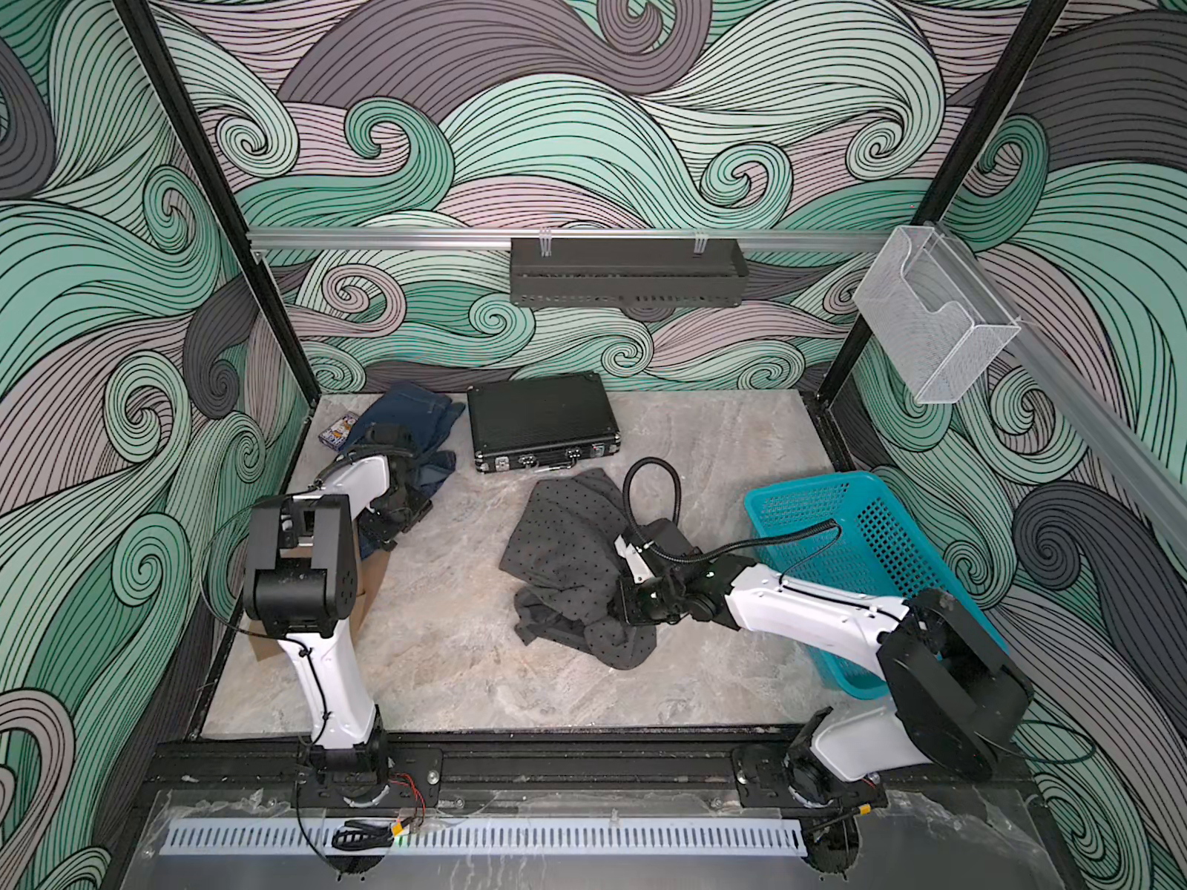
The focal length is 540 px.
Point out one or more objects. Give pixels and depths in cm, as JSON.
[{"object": "aluminium side rail", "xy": [1132, 459], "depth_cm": 59.8}, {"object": "black base rail", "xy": [993, 771], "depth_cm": 42.1}, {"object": "black hard case", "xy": [538, 420], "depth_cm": 112.9}]
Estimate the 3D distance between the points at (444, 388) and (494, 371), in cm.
12.1
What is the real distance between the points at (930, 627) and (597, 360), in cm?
84.2
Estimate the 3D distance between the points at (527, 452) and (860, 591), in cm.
64.9
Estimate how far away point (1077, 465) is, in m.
0.696
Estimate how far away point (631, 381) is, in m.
1.246
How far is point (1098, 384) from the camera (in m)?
0.667
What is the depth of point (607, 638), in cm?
82.5
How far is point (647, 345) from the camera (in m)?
1.192
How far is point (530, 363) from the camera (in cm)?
121.8
